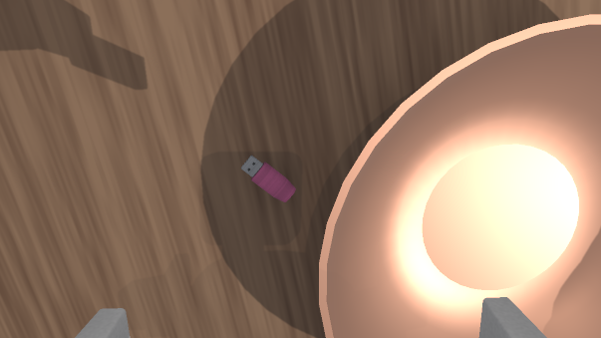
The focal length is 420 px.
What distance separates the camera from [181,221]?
20.9cm

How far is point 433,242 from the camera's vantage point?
8.34 inches

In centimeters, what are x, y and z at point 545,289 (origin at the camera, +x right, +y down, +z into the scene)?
(12.8, 6.3, 22.0)

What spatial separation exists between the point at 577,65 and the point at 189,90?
161 millimetres

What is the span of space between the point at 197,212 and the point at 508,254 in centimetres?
15.9

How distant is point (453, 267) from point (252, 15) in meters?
0.158

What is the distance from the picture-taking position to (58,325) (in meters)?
0.225

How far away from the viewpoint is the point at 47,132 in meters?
0.195

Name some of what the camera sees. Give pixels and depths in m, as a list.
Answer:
- bowl [489,198]: 0.206 m
- plug [269,178]: 0.195 m

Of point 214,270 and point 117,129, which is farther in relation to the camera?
point 214,270

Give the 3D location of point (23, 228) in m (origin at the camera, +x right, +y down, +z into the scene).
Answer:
(-0.136, 0.029, 0.208)

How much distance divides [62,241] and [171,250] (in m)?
0.054

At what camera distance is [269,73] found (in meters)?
0.189

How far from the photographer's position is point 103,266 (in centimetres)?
21.5

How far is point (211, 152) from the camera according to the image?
199 millimetres

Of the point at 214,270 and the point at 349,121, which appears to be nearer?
the point at 349,121

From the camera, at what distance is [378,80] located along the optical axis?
0.192 m
